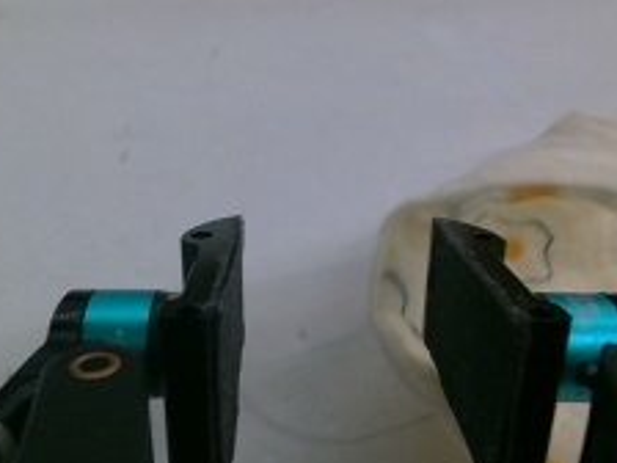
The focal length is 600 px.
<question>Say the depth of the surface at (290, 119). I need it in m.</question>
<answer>0.197m.</answer>
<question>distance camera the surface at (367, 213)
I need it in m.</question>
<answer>0.179m.</answer>
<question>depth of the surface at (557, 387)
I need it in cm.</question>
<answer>7.5cm.</answer>
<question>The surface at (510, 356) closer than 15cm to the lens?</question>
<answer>Yes.</answer>
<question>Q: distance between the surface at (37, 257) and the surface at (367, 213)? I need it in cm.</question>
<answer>9.2cm.</answer>
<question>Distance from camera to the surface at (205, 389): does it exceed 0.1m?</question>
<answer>No.</answer>
